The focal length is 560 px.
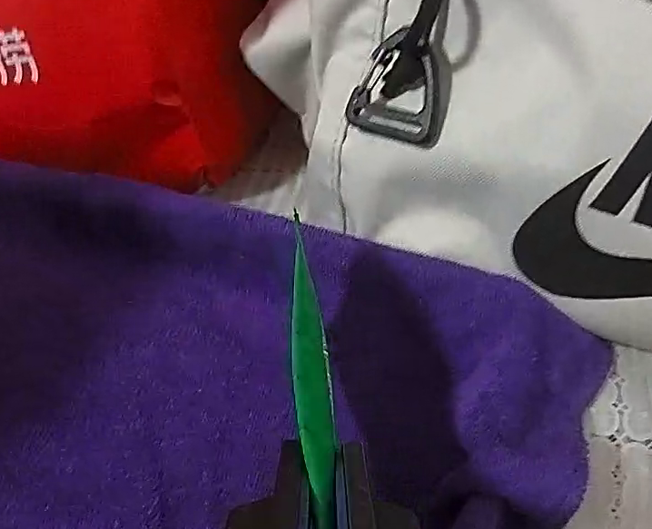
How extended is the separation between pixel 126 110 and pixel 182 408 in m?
0.126

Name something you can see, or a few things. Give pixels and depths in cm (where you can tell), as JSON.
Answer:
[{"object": "grey Nike bag", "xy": [628, 107], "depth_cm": 14.4}, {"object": "thin green packet", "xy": [311, 352]}]

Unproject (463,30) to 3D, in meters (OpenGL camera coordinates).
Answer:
(0.043, 0.074, -0.161)

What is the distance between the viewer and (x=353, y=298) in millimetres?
192

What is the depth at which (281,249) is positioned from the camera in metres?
0.205

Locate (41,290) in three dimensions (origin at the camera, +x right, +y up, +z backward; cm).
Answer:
(-12.8, -1.0, -22.9)

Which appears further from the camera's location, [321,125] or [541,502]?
[321,125]

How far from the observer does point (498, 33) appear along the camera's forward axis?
0.510 feet

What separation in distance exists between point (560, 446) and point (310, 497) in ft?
0.261

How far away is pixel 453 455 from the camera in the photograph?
14.8 centimetres

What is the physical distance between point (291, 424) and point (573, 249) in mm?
110

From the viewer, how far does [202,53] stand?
22.0 cm

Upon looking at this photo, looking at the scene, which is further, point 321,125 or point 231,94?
point 231,94

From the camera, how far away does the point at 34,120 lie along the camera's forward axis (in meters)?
0.233

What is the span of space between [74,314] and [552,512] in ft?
0.637

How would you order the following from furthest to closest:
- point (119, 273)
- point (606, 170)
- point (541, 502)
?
point (119, 273) → point (606, 170) → point (541, 502)

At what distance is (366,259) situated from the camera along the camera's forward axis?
19.4 centimetres

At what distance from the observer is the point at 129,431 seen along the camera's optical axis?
182 mm
